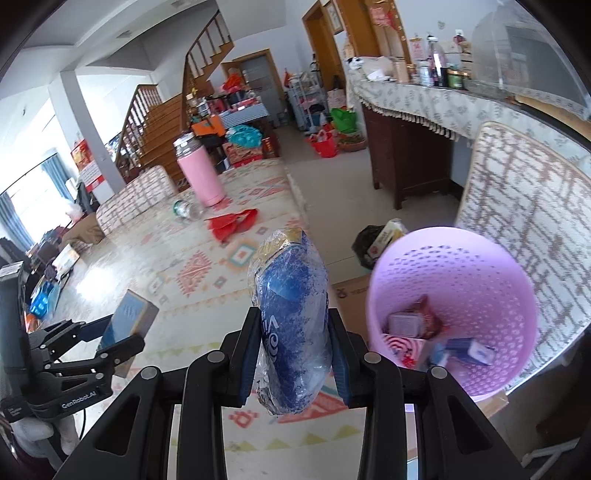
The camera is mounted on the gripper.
Q1. What's the camera's distance to the purple perforated bin seen at (476, 281)? Measure in cm.
A1. 24.8 cm

Q2. From the purple perforated bin seen at (476, 281), how far is the spot at pixel (209, 325)? Measure in cm.
A2. 38.1 cm

Q3. Checking: how far is the box seen at (376, 240) from my camera right now? Measure in cm.
A3. 96.7 cm

Q4. distance the spot at pixel (159, 273) and the crumpled blue plastic wrapper seen at (291, 314)
Measure in cm.
A4. 39.9 cm

